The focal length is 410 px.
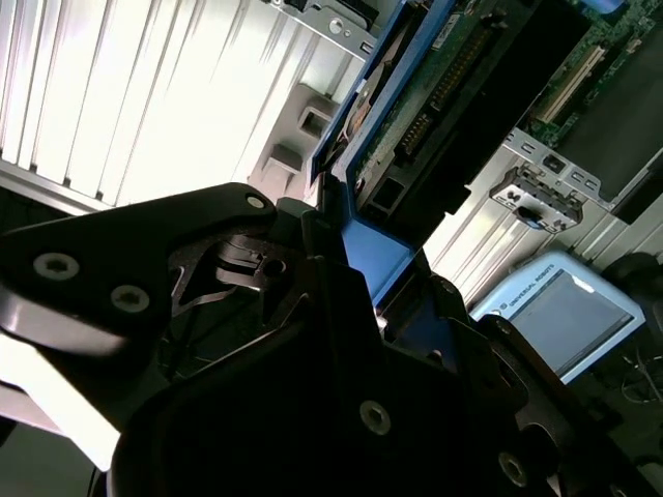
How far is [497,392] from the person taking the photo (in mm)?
88

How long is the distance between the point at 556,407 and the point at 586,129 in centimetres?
43.9

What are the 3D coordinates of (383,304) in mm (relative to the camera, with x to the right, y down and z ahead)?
(18, 20, 138)

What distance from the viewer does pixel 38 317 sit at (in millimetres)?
63

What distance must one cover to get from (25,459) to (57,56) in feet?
4.130

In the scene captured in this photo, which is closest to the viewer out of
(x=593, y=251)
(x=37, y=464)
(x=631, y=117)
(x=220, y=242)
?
(x=220, y=242)

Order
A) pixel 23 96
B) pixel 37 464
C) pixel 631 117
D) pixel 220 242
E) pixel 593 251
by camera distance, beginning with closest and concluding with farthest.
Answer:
pixel 220 242 → pixel 631 117 → pixel 23 96 → pixel 593 251 → pixel 37 464

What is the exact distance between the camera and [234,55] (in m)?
0.439

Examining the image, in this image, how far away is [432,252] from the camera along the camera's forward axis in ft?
1.865

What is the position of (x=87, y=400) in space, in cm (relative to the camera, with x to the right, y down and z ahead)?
(-3.8, 2.4, 6.3)

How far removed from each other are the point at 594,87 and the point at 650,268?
29.5 cm

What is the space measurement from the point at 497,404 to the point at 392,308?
0.055 m

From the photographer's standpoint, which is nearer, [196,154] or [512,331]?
[512,331]

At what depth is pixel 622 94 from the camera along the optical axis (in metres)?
0.416

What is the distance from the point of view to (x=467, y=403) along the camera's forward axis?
81 mm

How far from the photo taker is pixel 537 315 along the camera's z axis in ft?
1.934

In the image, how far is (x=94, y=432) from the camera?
6.5 cm

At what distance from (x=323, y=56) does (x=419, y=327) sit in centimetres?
39.7

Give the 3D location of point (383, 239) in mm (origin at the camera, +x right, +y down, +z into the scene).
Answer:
(17, -2, 131)

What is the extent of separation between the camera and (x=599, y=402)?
6.242 feet

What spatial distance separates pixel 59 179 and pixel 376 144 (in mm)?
496

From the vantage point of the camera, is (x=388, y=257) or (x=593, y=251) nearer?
(x=388, y=257)

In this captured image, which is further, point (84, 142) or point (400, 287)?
point (84, 142)
